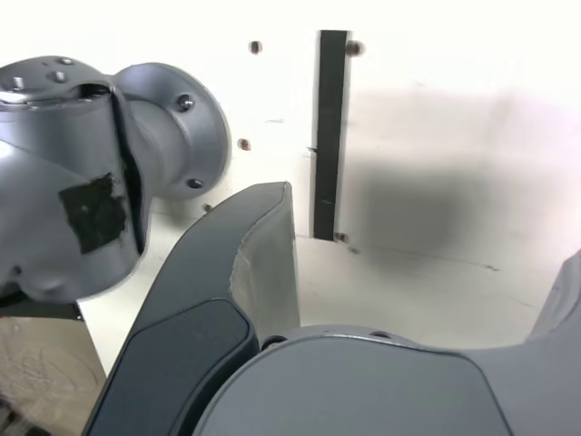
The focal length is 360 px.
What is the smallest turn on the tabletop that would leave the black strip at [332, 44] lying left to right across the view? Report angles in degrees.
90
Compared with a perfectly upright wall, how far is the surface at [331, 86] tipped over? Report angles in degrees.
89
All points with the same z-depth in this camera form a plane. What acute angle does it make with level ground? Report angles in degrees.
33
